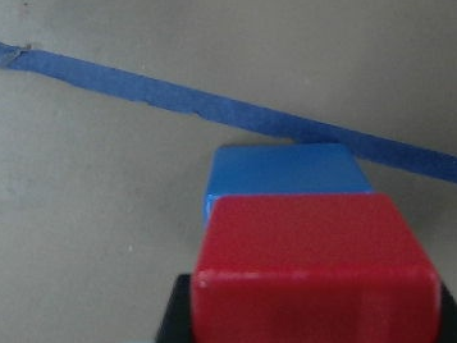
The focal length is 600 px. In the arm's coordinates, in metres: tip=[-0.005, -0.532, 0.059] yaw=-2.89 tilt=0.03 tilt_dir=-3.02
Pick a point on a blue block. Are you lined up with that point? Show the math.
Blue block: pixel (283, 170)
Where the gripper would land: (305, 303)
Error right in the picture ≈ -0.003 m
Error up in the picture ≈ 0.029 m
Picture right, in the arm's axes = (cos(yaw), sin(yaw)) = (cos(-2.89), sin(-2.89)) = (-0.969, -0.249)
Picture up, in the arm's axes = (-sin(yaw), cos(yaw)) = (0.249, -0.969)
Move = error right × picture right + error up × picture up = -0.003 × (-0.969, -0.249) + 0.029 × (0.249, -0.969) = (0.010, -0.027) m
Goal = tip + move = (-0.005, -0.532) + (0.010, -0.027) = (0.005, -0.559) m
Length of the move = √(0.010² + (-0.027)²) = 0.029 m
Lined up (within 0.02 m)? 0.029 ≥ 0.02, so no
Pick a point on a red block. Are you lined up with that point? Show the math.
Red block: pixel (316, 296)
Where the gripper would land: (305, 303)
Error right in the picture ≈ -0.001 m
Error up in the picture ≈ 0.018 m
Picture right, in the arm's axes = (cos(yaw), sin(yaw)) = (cos(-2.89), sin(-2.89)) = (-0.969, -0.249)
Picture up, in the arm's axes = (-sin(yaw), cos(yaw)) = (0.249, -0.969)
Move = error right × picture right + error up × picture up = -0.001 × (-0.969, -0.249) + 0.018 × (0.249, -0.969) = (0.005, -0.017) m
Goal = tip + move = (-0.005, -0.532) + (0.005, -0.017) = (0.000, -0.549) m
Length of the move = √(0.005² + (-0.017)²) = 0.018 m
Lined up (within 0.02 m)? 0.018 < 0.02, so yes
